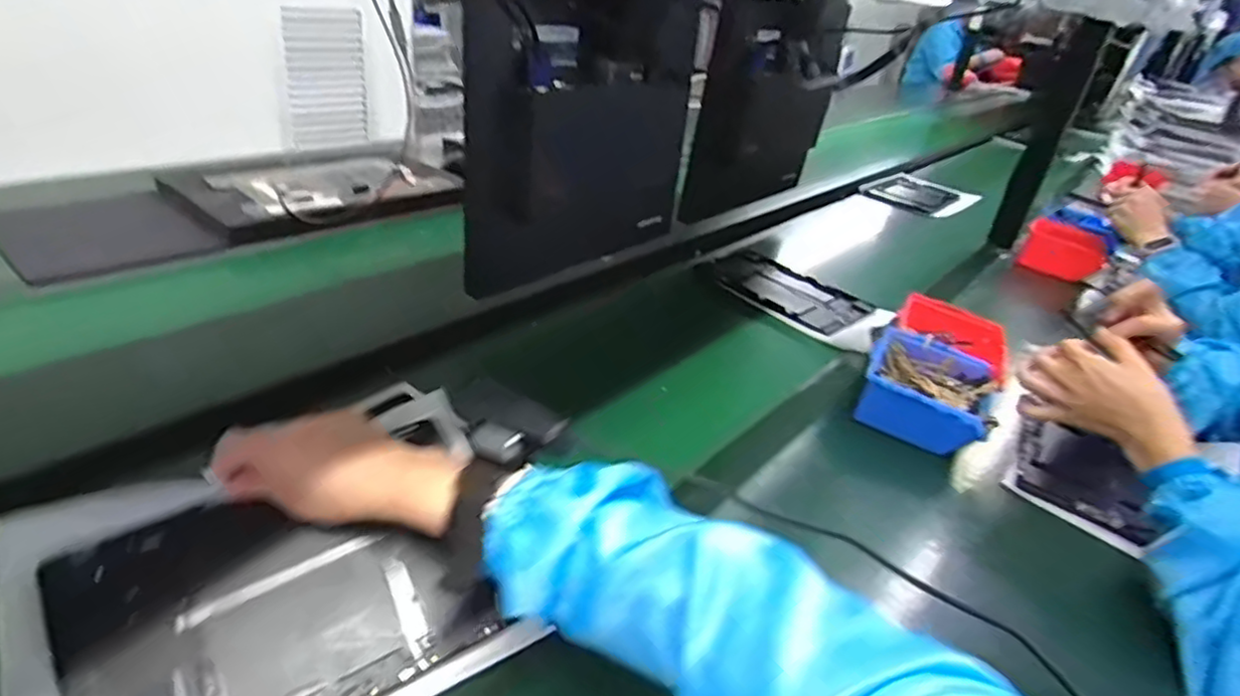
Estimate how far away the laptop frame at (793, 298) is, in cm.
96.3
